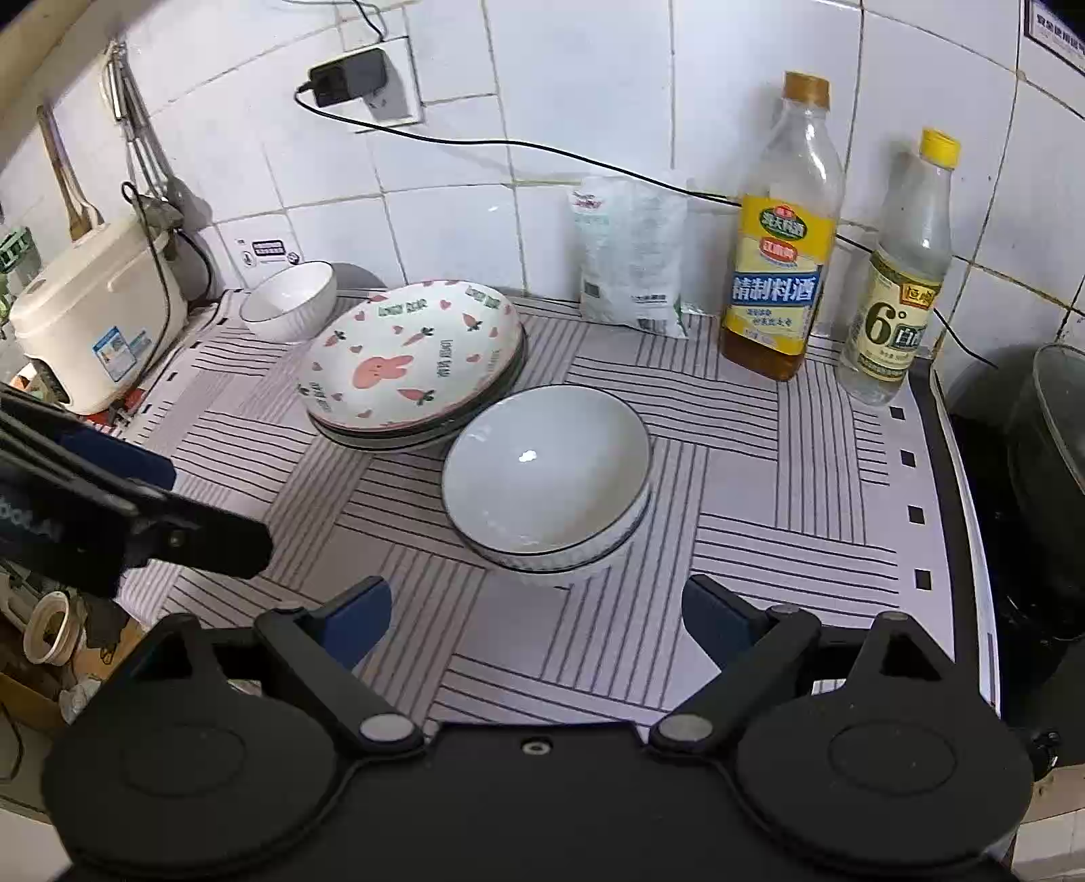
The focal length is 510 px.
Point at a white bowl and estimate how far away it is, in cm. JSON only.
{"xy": [544, 482], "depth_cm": 31.9}
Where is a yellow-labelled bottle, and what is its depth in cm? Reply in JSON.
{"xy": [793, 194], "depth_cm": 28.5}
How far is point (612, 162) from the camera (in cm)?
37.9
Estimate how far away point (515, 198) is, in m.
0.436
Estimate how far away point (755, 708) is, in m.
0.062
